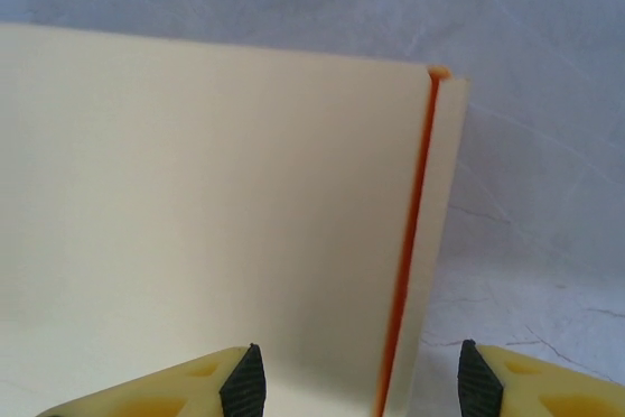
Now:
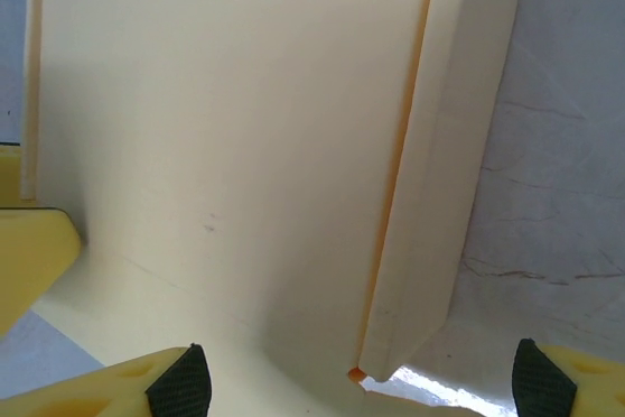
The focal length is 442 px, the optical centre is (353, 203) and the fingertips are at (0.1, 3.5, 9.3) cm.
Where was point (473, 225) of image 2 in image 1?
[424, 305]
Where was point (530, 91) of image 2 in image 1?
[468, 198]
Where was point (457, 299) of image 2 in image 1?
[416, 373]
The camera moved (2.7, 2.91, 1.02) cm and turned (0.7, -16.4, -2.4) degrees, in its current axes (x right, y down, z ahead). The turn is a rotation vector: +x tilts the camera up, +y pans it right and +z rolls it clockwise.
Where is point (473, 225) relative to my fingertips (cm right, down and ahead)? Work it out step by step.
In image 1: (424, 305)
Lens distortion: small
With the camera's turn undone = (424, 305) rotated by (-0.7, 16.4, 2.4) degrees = (559, 326)
Disparity in y = 326 - 225 = 101 px
Pixels from centre = 326 - 203 = 123 px
Depth = (focal length · move down - pixels from centre · move ahead) / disparity = (442 · 2.91 - 123 · 1.02) / 101 = (1286.22 - 125.46) / 101 = 1160.76 / 101 = 11.5 cm
Right of the camera = (x - centre x) · depth / focal length = (473 - 353) · 11.5 / 442 = 3.1 cm
Down from the camera = (y - centre y) · depth / focal length = (225 - 203) · 11.5 / 442 = 0.6 cm
Offset = (right, down, depth) - fingertips = (3.1, 0.6, 11.5) - (0.1, 3.5, 9.3) = (3.0, -2.9, 2.2) cm
Would closing now pinch that exact spot? no
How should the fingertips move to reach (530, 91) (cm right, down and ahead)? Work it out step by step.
In image 1: (468, 198)
Lens distortion: small
With the camera's turn undone = (468, 198) rotated by (-0.7, 16.4, 2.4) degrees = (618, 211)
Disparity in y = 211 - 91 = 120 px
Pixels from centre = 211 - 203 = 8 px
Depth = (focal length · move down - pixels from centre · move ahead) / disparity = (442 · 2.91 - 8 · 1.02) / 120 = (1286.22 - 8.16) / 120 = 1278.06 / 120 = 10.7 cm
Right of the camera = (x - centre x) · depth / focal length = (530 - 353) · 10.7 / 442 = 4.3 cm
Down from the camera = (y - centre y) · depth / focal length = (91 - 203) · 10.7 / 442 = -2.7 cm
Offset = (right, down, depth) - fingertips = (4.3, -2.7, 10.7) - (0.1, 3.5, 9.3) = (4.2, -6.2, 1.4) cm
Would closing now pinch that exact spot? no
